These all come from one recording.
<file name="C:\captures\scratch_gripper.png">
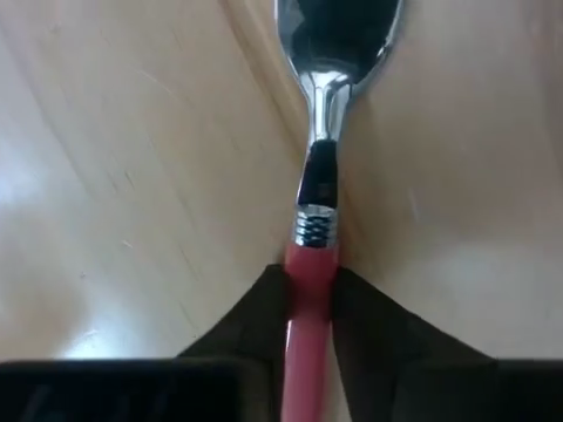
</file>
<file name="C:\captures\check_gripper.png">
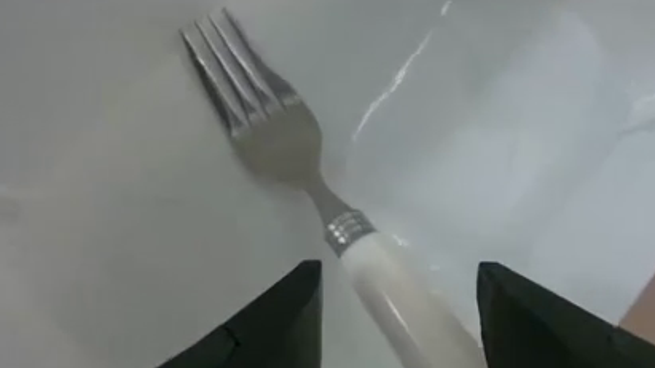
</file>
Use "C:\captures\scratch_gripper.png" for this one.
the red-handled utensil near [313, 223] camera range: 8.7 centimeters
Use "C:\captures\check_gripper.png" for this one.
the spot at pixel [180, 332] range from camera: 14.5 centimeters
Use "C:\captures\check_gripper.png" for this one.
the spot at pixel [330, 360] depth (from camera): 14.8 centimeters
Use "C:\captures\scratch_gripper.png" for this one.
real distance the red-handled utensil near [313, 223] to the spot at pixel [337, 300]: 1.9 centimeters
